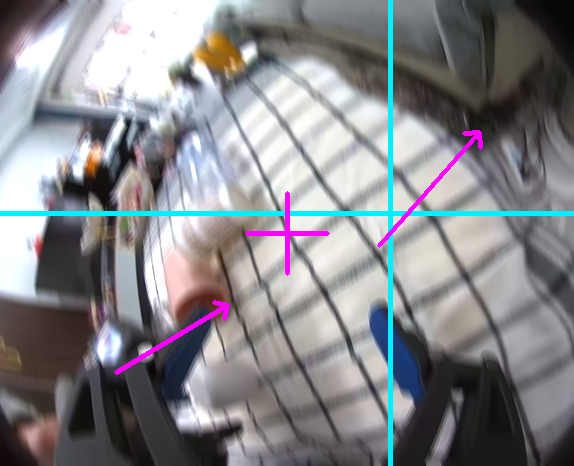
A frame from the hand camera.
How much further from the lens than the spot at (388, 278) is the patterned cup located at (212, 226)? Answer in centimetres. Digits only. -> 7.0
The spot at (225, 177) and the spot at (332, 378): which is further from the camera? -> spot at (225, 177)
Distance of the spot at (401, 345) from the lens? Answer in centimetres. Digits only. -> 7.5
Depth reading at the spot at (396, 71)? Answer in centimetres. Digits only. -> 63.3
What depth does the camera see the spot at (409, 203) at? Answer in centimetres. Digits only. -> 16.2
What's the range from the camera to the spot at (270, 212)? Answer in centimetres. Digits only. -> 25.1
